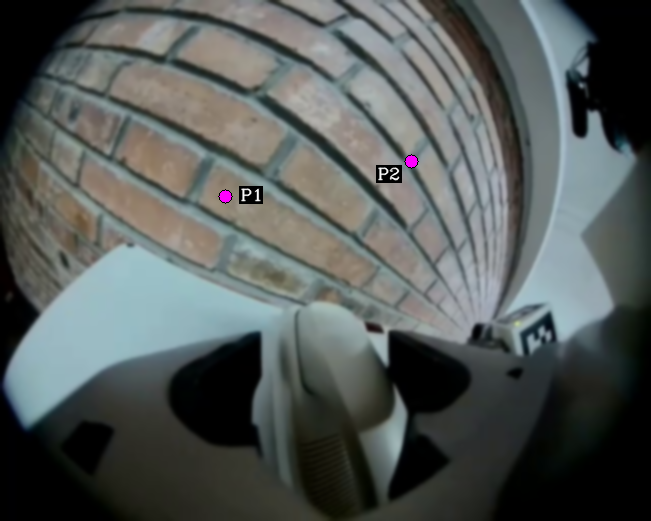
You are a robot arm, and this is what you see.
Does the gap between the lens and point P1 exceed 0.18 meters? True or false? false
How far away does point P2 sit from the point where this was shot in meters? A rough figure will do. around 0.15 meters
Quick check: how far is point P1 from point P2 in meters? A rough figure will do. around 0.21 meters
